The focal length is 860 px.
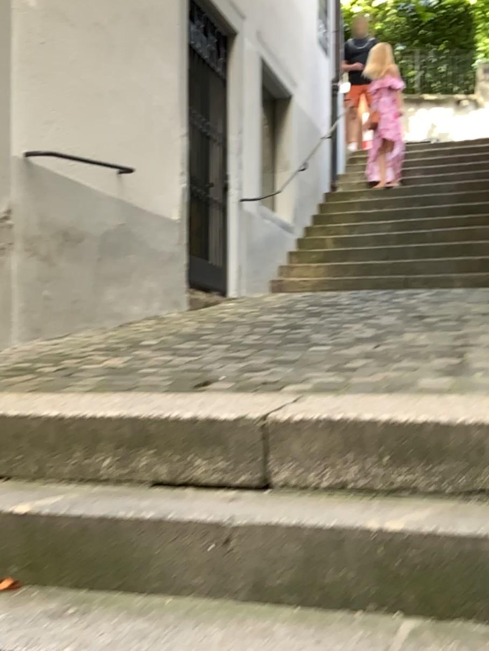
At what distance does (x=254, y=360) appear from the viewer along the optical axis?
113 inches

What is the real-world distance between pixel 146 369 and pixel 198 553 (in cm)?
130

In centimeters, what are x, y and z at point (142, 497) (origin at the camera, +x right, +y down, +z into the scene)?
(-21, 36, 178)

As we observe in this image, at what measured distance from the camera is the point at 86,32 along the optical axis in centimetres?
463

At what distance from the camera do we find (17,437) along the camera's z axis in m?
2.12

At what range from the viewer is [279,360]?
9.30 ft

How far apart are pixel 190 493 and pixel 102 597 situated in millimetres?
276

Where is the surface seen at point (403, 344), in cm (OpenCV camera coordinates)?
(57, 7, 305)

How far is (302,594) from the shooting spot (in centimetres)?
159

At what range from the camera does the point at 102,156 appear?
4744mm

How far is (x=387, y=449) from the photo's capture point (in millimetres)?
1794

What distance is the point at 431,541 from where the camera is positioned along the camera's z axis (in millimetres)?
1501

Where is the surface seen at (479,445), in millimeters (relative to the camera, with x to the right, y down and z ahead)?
(482, 246, 1733)

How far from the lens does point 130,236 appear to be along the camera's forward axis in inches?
198
